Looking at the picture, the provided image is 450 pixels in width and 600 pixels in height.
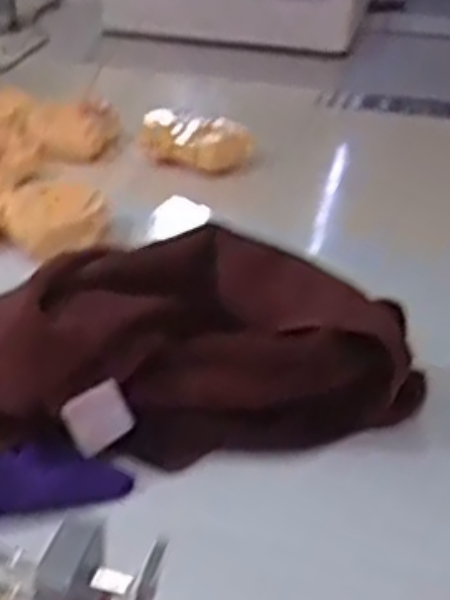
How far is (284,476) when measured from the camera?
550mm

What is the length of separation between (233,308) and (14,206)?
10.67 inches

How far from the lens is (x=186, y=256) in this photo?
1.936 ft

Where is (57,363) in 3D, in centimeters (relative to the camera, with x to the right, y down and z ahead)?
(-8.6, 3.2, 53.4)

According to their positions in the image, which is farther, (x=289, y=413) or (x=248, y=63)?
(x=248, y=63)

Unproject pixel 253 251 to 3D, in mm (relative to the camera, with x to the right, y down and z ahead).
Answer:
(16, -27, 599)

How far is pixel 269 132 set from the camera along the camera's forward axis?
4.330 feet

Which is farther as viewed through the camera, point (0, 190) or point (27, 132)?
point (27, 132)

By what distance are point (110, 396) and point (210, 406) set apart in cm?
6.4

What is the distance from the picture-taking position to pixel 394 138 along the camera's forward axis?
120.1cm

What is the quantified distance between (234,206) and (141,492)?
495 millimetres

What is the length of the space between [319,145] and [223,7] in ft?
0.98

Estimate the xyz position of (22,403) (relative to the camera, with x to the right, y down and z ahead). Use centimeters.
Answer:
(-10.3, 5.2, 53.1)

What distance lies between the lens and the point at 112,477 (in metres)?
0.53

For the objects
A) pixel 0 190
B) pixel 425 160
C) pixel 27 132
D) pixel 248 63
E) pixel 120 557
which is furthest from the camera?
pixel 248 63

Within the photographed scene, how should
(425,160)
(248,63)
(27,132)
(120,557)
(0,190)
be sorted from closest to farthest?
(120,557)
(0,190)
(27,132)
(425,160)
(248,63)

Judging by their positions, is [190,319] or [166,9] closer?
[190,319]

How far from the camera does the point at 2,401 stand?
529mm

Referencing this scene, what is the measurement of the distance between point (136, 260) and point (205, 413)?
92 mm

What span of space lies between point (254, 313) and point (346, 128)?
706mm

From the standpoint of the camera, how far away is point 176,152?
95.5cm

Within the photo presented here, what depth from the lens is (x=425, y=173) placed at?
47.59 inches

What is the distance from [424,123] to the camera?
3.919 feet
